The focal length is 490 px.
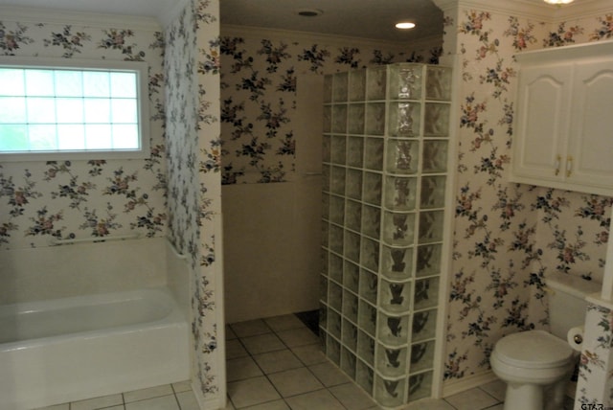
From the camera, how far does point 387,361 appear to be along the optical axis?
9.00 feet

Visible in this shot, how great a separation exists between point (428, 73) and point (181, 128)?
1.43 meters

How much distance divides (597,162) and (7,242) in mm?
3429

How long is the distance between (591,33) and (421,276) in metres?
1.59

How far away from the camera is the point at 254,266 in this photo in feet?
12.7

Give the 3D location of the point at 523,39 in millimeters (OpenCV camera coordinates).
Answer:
(1214, -925, 2762)

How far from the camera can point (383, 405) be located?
2.76 meters

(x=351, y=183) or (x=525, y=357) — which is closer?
(x=525, y=357)

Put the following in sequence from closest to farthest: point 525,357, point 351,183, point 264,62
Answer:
point 525,357 < point 351,183 < point 264,62

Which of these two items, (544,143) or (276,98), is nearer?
(544,143)

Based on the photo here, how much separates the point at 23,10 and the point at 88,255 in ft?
5.15

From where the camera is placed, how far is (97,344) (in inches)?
110

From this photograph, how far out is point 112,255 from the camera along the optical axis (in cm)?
340

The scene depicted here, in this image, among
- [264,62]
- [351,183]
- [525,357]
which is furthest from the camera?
[264,62]

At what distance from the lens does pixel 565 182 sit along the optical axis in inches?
100

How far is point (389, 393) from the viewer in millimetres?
2746

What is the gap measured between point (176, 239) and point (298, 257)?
1112mm

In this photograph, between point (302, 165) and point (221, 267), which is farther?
point (302, 165)

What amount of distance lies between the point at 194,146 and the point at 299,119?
1.39 metres

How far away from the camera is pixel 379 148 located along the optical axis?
267 centimetres

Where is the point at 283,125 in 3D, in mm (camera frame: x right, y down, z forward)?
(-180, -605, 3777)

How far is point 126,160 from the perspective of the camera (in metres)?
3.34

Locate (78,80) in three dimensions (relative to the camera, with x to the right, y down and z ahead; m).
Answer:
(-1.50, -0.82, 3.25)
